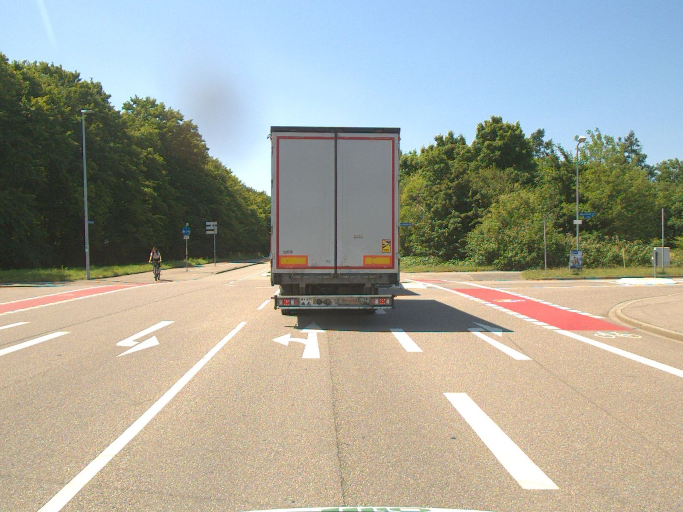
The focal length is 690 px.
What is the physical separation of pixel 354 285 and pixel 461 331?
2.60 meters

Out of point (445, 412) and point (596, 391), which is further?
point (596, 391)

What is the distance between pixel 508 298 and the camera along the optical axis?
20.3 m

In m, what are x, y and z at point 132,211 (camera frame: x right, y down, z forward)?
(-18.75, -3.80, 61.62)

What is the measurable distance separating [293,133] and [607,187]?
35.7 m

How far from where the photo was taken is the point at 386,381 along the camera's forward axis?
8.14 metres

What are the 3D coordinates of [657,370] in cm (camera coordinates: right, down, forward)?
(407, 140, 890)

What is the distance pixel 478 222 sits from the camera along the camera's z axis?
164 feet

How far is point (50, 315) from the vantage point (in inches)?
646

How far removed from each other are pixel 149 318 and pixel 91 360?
5851 mm

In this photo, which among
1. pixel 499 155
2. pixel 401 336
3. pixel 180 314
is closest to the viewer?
pixel 401 336

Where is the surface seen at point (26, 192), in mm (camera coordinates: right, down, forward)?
(-23390, -4495, 51048)

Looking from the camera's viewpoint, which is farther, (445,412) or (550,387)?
(550,387)

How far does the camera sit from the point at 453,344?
1137cm

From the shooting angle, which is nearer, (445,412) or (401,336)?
(445,412)

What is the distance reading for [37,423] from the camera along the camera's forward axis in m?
6.06

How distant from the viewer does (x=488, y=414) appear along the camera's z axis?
647cm

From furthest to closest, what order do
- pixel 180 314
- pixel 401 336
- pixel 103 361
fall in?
pixel 180 314 → pixel 401 336 → pixel 103 361

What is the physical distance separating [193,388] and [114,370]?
1602mm

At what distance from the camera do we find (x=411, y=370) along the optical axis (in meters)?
8.87

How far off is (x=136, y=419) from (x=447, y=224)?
4449 centimetres

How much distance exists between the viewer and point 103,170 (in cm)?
5775

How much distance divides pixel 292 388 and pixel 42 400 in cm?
258
